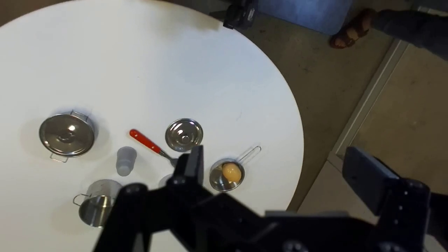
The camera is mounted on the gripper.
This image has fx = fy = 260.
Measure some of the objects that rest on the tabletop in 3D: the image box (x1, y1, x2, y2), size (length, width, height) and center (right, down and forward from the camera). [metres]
- gray plastic cup: [116, 146, 137, 176]; [0.040, 0.035, 0.065]; [-0.227, 0.081, 0.596] m

